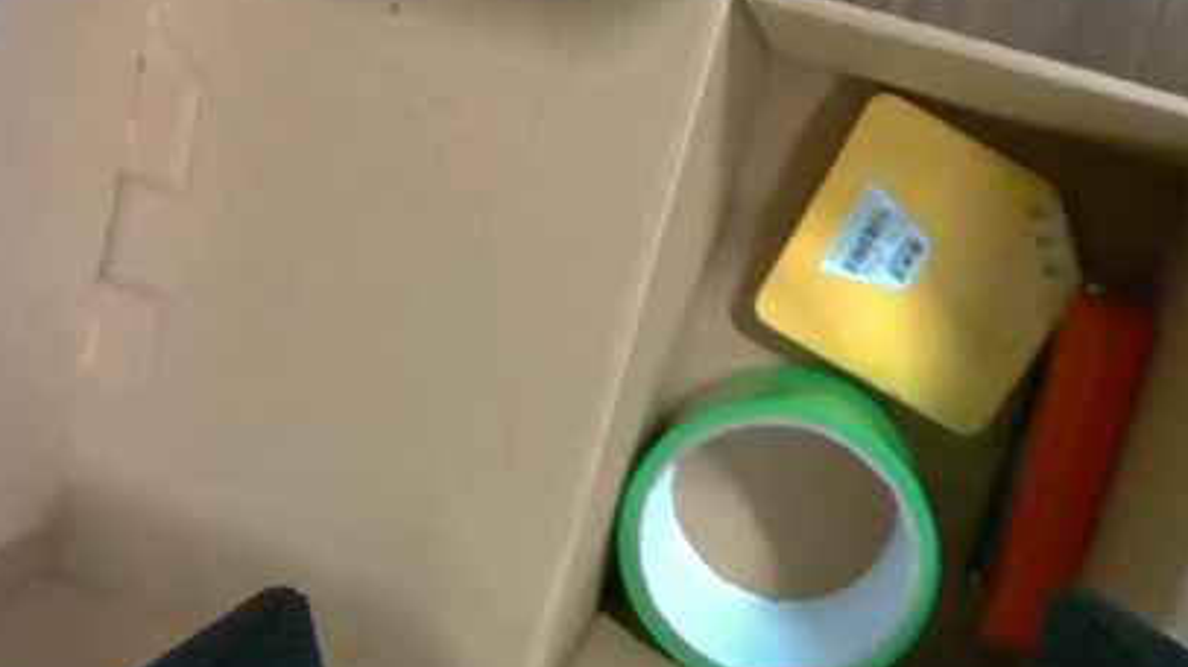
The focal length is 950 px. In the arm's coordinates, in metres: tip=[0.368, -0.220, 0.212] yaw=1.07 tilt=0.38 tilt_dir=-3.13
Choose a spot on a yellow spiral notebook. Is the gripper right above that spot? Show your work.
Yellow spiral notebook: at (923, 282)
Where the gripper would land: (811, 328)
Error right in the picture ≈ 0.033 m
Error up in the picture ≈ 0.016 m
Picture right, in the arm's axes = (cos(yaw), sin(yaw)) = (cos(1.07), sin(1.07)) = (0.480, 0.877)
Picture up, in the arm's axes = (-sin(yaw), cos(yaw)) = (-0.877, 0.480)
Move = error right × picture right + error up × picture up = 0.033 × (0.480, 0.877) + 0.016 × (-0.877, 0.480) = (0.002, 0.037) m
New position = tip + move = (0.368, -0.220) + (0.002, 0.037) = (0.370, -0.183) m
Length of the move = √(0.002² + 0.037²) = 0.037 m
Lined up (within 0.02 m)? 0.037 ≥ 0.02, so no
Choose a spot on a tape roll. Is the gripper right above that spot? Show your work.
Tape roll: at (779, 647)
Where the gripper would land: (811, 328)
Error right in the picture ≈ -0.006 m
Error up in the picture ≈ -0.096 m
Picture right, in the arm's axes = (cos(yaw), sin(yaw)) = (cos(1.07), sin(1.07)) = (0.480, 0.877)
Picture up, in the arm's axes = (-sin(yaw), cos(yaw)) = (-0.877, 0.480)
Move = error right × picture right + error up × picture up = -0.006 × (0.480, 0.877) + (-0.096) × (-0.877, 0.480) = (0.081, -0.051) m
New position = tip + move = (0.368, -0.220) + (0.081, -0.051) = (0.449, -0.271) m
Length of the move = √(0.081² + (-0.051)²) = 0.096 m
Lined up (within 0.02 m)? 0.096 ≥ 0.02, so no
